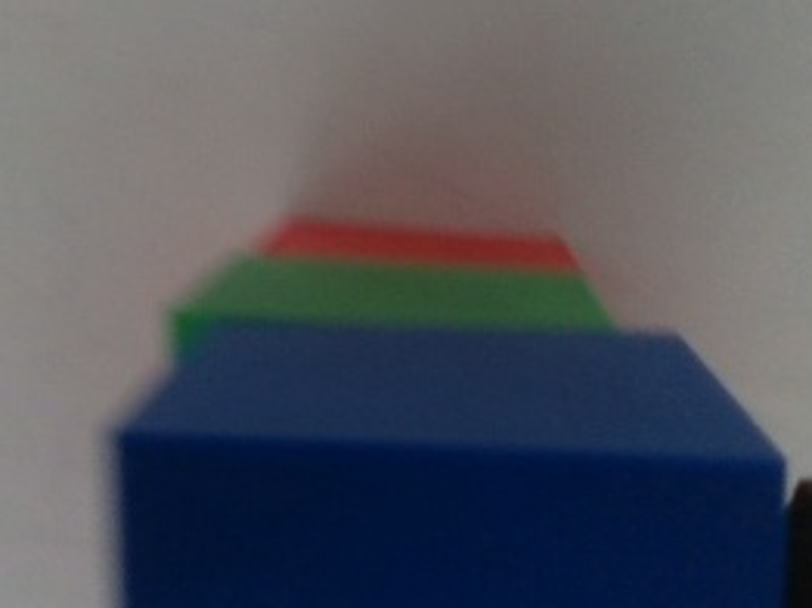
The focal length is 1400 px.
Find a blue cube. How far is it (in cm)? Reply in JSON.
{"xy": [457, 516], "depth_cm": 11.3}
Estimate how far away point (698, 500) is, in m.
0.11
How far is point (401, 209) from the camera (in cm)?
24.3
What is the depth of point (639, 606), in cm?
11.2
